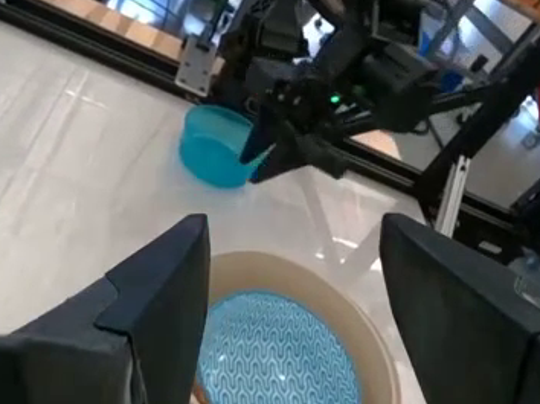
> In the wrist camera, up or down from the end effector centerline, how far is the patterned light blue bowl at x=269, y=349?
That's 7.5 in down, gripper frame.
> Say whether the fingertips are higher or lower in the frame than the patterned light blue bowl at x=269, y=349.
The fingertips are higher in the frame.
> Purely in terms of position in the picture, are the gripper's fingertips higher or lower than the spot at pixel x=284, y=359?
The gripper's fingertips are higher in the picture.
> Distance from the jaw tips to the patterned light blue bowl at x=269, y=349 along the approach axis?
Still 7.1 in.
